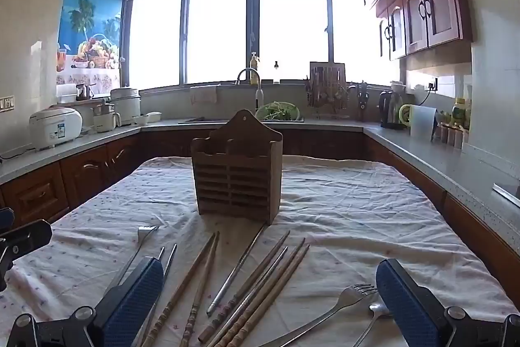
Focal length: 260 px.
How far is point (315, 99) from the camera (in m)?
1.712
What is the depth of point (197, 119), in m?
1.837
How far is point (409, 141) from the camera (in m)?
0.958
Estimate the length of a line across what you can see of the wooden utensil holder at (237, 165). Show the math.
Physical span ≈ 18.9 cm
Edge pixels: (234, 216), (238, 112)
Apparent span = √((238 - 234)² + (216 - 112)²) = 104 px
